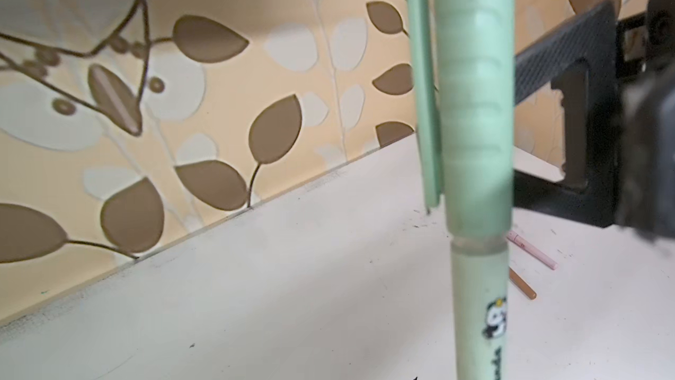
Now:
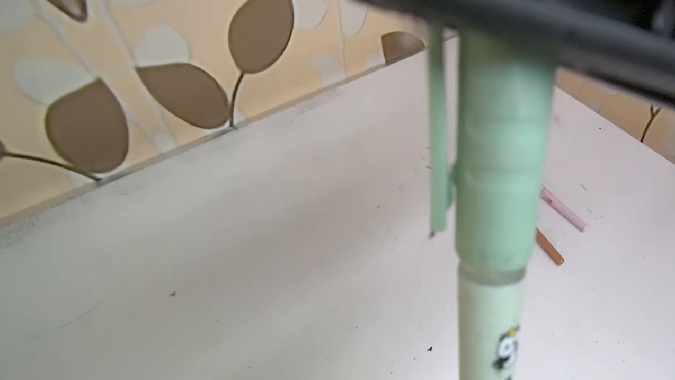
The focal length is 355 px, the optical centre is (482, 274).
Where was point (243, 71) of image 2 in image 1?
[260, 162]
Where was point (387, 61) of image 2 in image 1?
[381, 145]
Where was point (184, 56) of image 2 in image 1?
[213, 155]
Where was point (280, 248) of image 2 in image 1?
[285, 302]
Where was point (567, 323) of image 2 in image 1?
[541, 349]
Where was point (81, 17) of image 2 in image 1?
[137, 133]
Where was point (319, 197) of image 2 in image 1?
[320, 258]
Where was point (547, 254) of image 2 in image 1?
[521, 290]
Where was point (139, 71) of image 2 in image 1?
[176, 169]
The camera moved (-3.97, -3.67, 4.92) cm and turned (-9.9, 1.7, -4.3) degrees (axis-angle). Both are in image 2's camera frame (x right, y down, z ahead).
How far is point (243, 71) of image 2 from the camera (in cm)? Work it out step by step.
In image 1: (260, 162)
Lens distortion: small, but non-square pixels can throw off triangulation
Estimated depth ~ 47.0 cm
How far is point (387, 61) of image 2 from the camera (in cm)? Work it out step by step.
In image 1: (381, 145)
Lens distortion: small, but non-square pixels can throw off triangulation
Estimated depth ~ 62.6 cm
